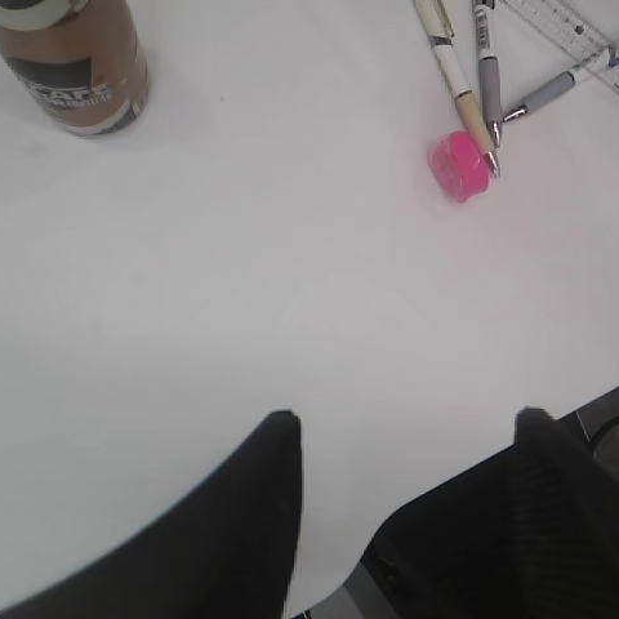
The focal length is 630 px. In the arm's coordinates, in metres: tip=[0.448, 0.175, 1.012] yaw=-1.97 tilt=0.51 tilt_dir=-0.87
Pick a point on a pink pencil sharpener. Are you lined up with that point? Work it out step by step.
Pink pencil sharpener: at (459, 165)
Spot straight below the gripper: (295, 375)
Error right in the image ≈ 0.087 m
Error up in the image ≈ 0.120 m
Image right, in the arm's axes = (cos(yaw), sin(yaw)) = (cos(-1.97), sin(-1.97)) = (-0.389, -0.921)
Image up, in the arm's axes = (-sin(yaw), cos(yaw)) = (0.921, -0.389)
Move = error right × image right + error up × image up = 0.087 × (-0.389, -0.921) + 0.120 × (0.921, -0.389) = (0.077, -0.127) m
Goal = tip + move = (0.448, 0.175) + (0.077, -0.127) = (0.525, 0.048) m
Distance to move = √(0.077² + (-0.127)²) = 0.149 m
Lined up (within 0.02 m)? 0.149 ≥ 0.02, so no
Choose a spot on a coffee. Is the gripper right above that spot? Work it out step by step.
Coffee: at (66, 59)
Spot straight below the gripper: (295, 375)
Error right in the image ≈ -0.103 m
Error up in the image ≈ 0.134 m
Image right, in the arm's axes = (cos(yaw), sin(yaw)) = (cos(-1.97), sin(-1.97)) = (-0.389, -0.921)
Image up, in the arm's axes = (-sin(yaw), cos(yaw)) = (0.921, -0.389)
Move = error right × image right + error up × image up = -0.103 × (-0.389, -0.921) + 0.134 × (0.921, -0.389) = (0.163, 0.043) m
Goal = tip + move = (0.448, 0.175) + (0.163, 0.043) = (0.611, 0.218) m
Distance to move = √(0.163² + 0.043²) = 0.169 m
Lined up (within 0.02 m)? 0.169 ≥ 0.02, so no
